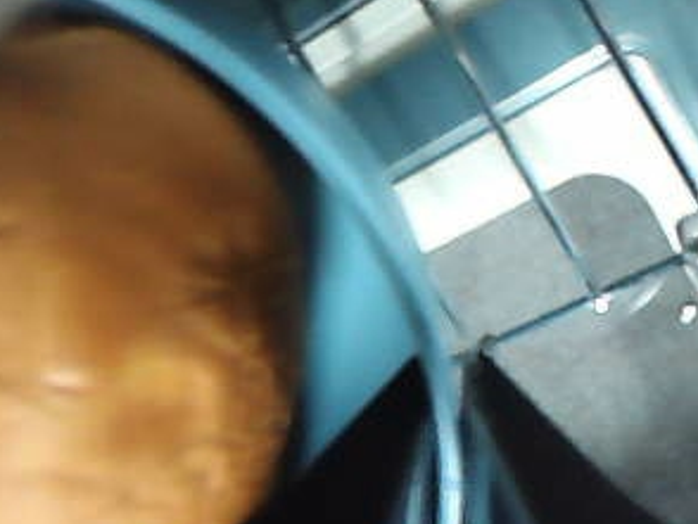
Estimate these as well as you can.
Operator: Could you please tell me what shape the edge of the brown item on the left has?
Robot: The brown item has a rounded, curved edge.
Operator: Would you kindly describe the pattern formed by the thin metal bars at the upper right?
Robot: An open grid of crossing wires
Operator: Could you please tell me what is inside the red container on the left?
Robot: The container is actually blue, and it holds a large brown item.
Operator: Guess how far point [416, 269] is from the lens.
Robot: 4.3 inches
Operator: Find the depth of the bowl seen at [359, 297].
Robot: 5.7 inches
